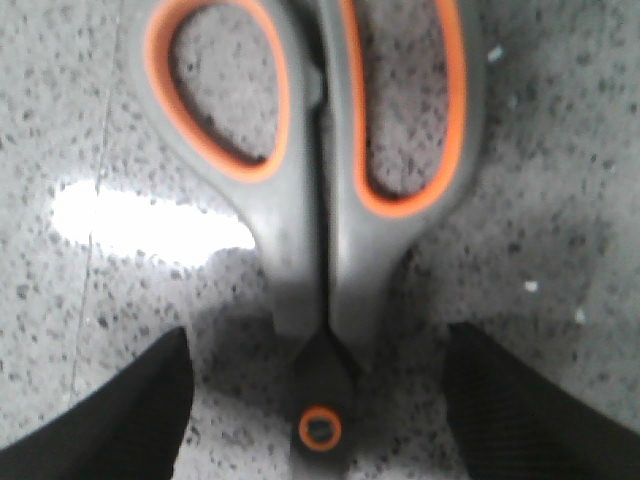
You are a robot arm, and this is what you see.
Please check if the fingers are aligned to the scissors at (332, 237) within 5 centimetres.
yes
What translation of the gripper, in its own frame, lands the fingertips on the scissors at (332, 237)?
right 0.2 centimetres, then up 2.9 centimetres, then forward 0.9 centimetres
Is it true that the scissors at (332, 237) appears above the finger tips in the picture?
yes
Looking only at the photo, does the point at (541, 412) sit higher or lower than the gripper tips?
lower
